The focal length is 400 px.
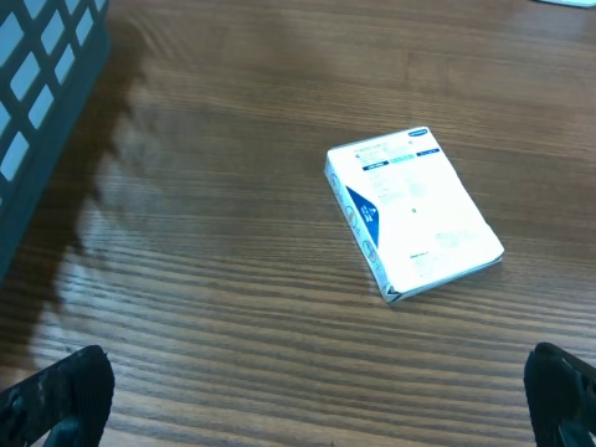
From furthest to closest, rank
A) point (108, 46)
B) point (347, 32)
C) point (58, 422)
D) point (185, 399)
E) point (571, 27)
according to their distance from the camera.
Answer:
point (571, 27)
point (347, 32)
point (108, 46)
point (185, 399)
point (58, 422)

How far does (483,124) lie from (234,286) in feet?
0.786

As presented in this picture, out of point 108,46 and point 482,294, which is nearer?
point 482,294

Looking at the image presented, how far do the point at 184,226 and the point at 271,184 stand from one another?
0.214 feet

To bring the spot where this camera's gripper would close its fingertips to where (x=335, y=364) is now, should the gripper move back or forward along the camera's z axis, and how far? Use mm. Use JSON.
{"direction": "forward", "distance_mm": 136}

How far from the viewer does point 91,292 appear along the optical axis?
0.804ft

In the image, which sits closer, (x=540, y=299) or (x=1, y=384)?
(x=1, y=384)

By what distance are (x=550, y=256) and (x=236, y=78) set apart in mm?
274

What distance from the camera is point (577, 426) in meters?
0.072

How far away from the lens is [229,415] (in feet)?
0.711

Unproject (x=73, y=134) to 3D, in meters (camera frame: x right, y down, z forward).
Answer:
(-0.161, -0.064, 0.299)

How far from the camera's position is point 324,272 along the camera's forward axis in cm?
25.7

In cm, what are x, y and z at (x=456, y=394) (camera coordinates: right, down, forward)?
(9.1, 9.8, 22.5)

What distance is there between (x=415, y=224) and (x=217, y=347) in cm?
13.9

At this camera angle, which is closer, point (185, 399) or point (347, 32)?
point (185, 399)

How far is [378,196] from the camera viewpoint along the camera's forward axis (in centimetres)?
25.7

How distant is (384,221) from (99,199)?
0.614 feet

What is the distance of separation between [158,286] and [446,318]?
17.8cm

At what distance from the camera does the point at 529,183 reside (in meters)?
0.299

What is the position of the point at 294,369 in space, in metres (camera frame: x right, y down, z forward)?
(-0.001, 0.083, 0.229)

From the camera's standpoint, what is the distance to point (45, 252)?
25.6 cm

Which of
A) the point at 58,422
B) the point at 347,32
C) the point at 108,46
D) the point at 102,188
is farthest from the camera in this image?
the point at 347,32

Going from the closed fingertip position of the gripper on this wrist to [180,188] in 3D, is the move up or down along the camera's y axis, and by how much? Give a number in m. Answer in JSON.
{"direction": "up", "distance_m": 0.058}

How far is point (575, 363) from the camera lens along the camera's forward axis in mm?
78

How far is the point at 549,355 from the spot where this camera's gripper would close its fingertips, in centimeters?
5.1

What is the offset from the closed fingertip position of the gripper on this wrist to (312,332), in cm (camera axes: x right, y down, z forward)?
(0.4, 3.0, 14.4)

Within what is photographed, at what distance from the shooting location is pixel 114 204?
0.898 feet
